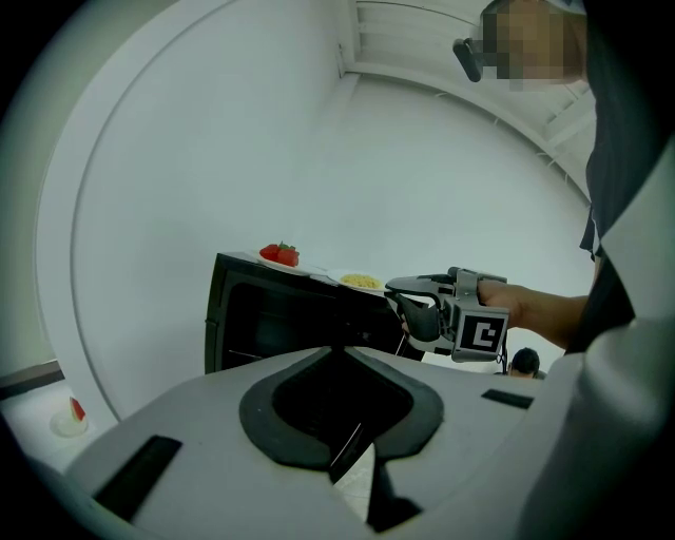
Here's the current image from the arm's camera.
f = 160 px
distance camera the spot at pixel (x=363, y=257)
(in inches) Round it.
38 in.
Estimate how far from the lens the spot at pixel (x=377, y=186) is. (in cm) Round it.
94 cm.
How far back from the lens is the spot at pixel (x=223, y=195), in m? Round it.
0.50 m.
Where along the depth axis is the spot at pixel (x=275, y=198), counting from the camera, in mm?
790 mm.
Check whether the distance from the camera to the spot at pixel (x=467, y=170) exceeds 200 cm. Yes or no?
No.
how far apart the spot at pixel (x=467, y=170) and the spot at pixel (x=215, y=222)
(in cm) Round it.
159 cm.
